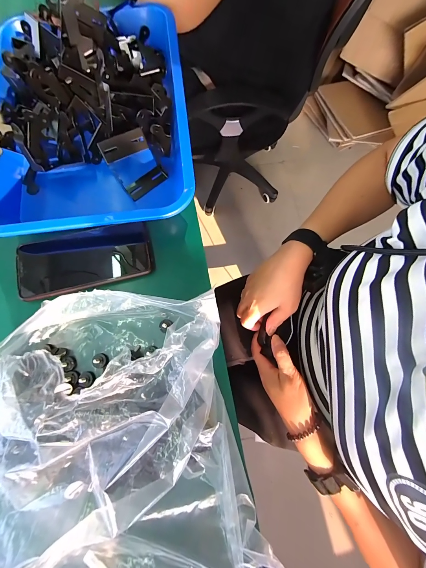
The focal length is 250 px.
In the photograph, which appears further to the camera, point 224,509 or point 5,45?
point 5,45

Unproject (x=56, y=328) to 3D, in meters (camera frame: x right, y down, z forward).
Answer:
(-0.186, 0.053, 0.294)

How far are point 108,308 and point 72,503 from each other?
0.609 ft

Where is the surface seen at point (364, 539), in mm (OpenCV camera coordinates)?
(184, 310, 300)

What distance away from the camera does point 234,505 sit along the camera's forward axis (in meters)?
0.242

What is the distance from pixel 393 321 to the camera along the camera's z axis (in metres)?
0.208

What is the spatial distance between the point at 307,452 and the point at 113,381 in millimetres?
276

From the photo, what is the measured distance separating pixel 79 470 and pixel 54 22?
1.866 ft

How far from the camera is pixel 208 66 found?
62.8 centimetres

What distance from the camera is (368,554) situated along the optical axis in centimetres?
29.9

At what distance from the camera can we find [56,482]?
9.61 inches

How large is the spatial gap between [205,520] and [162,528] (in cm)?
4.3

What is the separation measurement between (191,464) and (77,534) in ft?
0.347

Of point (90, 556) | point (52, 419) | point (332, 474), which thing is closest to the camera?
point (52, 419)

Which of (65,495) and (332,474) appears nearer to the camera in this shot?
(65,495)

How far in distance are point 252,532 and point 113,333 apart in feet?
0.812

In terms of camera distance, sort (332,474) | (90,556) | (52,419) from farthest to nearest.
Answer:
(332,474)
(90,556)
(52,419)

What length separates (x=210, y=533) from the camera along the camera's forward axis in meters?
0.240

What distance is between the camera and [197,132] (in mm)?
692

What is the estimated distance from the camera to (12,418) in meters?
0.192

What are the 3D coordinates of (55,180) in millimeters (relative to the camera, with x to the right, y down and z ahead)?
(-225, -148, 355)

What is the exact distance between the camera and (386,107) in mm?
1092

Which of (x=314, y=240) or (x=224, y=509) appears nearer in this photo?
(x=224, y=509)
